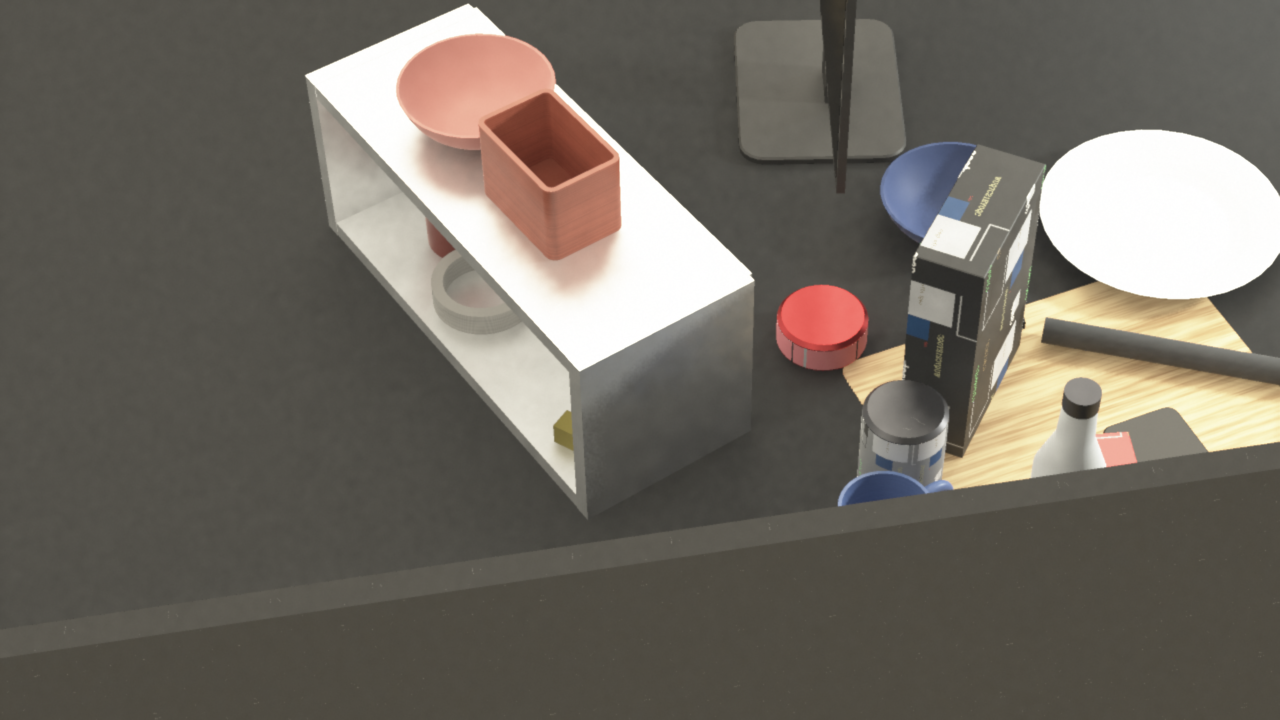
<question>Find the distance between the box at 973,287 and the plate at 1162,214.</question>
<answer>1.4 feet</answer>
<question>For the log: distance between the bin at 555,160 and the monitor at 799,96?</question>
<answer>1.4 feet</answer>
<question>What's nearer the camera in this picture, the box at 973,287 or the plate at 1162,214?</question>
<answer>the box</answer>
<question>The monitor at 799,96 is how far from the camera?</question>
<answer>8.1 feet</answer>
